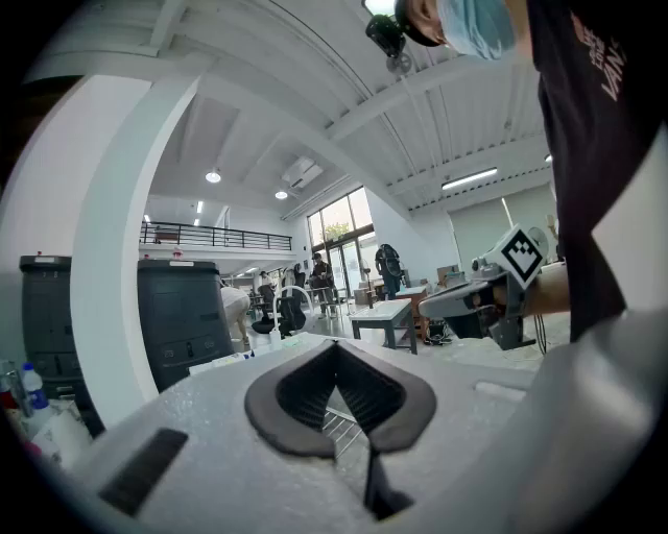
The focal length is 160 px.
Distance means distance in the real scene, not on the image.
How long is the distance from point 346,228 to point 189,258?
18.087ft

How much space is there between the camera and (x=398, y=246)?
474.4 cm

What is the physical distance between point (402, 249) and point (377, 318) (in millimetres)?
3952

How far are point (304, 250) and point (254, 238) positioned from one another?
218.7 centimetres

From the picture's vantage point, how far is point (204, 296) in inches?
29.67

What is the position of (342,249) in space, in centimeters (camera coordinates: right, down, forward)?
(31.8, -54.3, 617.2)

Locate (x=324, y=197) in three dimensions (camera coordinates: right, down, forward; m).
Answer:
(-0.440, -2.722, 6.215)

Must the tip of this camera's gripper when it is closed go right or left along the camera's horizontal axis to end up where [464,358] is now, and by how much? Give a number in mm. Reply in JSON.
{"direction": "right", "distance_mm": 1486}

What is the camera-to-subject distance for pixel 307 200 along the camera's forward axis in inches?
245.60

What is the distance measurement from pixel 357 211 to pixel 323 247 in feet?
6.807

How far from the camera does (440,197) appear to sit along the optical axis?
152.20 inches

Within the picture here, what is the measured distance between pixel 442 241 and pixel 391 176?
8.620 ft

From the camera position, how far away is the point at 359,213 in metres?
5.699

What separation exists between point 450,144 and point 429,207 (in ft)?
8.700

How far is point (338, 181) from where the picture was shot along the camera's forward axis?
18.004ft

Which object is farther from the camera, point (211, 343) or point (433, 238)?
point (433, 238)

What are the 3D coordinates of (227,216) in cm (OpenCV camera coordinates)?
(-409.4, -179.6, 520.0)

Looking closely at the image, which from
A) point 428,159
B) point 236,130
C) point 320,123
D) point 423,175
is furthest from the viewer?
point 236,130

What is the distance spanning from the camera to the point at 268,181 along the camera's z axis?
5565mm

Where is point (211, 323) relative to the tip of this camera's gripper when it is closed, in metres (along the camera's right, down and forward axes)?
(-0.727, 0.300, 0.641)

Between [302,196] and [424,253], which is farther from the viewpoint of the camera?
[302,196]

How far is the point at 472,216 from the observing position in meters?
3.588

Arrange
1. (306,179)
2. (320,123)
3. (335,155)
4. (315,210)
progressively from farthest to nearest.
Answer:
1. (315,210)
2. (306,179)
3. (335,155)
4. (320,123)

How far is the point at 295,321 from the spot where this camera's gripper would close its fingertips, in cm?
174.7

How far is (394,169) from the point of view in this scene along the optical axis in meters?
2.506

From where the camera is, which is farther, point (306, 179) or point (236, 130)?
point (306, 179)

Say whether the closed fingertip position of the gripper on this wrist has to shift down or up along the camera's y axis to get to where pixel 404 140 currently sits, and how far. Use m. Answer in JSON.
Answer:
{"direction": "up", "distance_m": 1.801}
